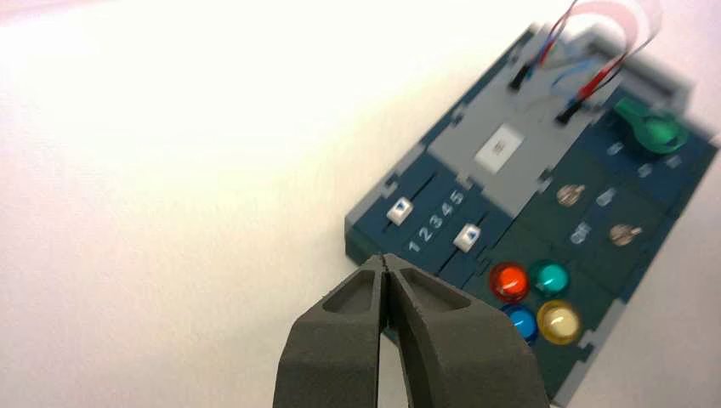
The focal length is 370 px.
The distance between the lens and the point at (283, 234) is 15.6 inches.
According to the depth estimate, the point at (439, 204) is 12.6 inches from the camera.
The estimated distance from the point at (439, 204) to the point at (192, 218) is 10.3 inches.
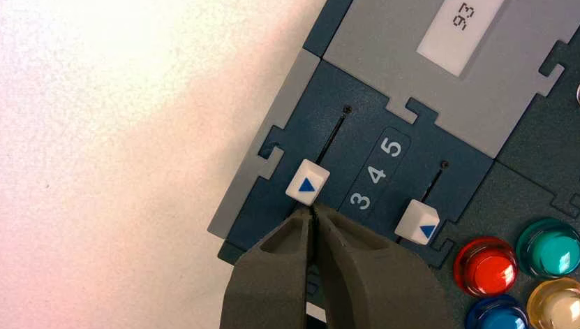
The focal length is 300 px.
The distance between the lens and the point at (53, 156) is 9.0 inches.
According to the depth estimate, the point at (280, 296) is 2.8 inches from the camera.
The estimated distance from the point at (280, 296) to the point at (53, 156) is 9.6 inches.
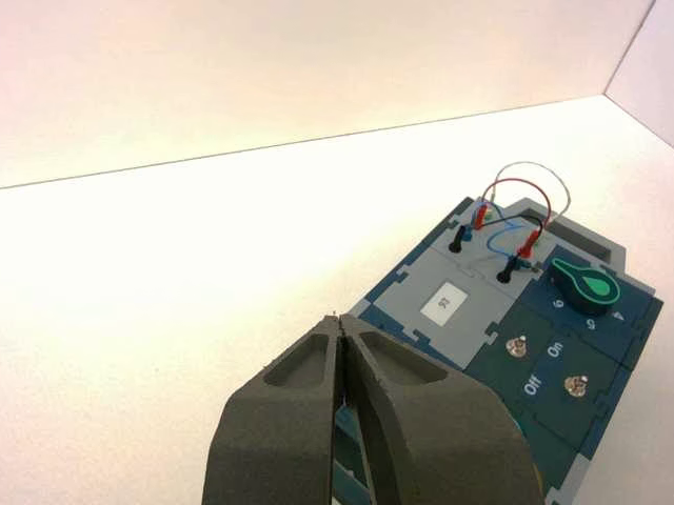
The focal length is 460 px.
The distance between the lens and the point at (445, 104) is 30.6 inches.
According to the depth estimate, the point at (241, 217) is 23.9 inches from the camera.
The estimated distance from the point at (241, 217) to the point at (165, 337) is 7.7 inches.
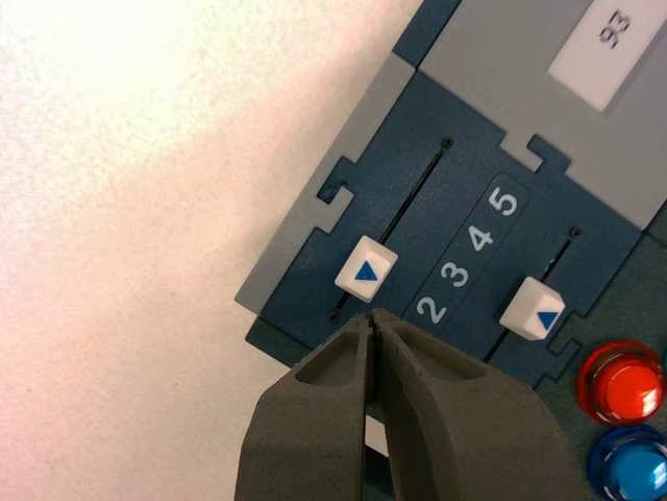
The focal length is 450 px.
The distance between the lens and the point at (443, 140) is 6.0 inches.
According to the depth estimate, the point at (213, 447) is 10.1 inches from the camera.
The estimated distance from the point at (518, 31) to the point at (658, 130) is 2.4 inches.
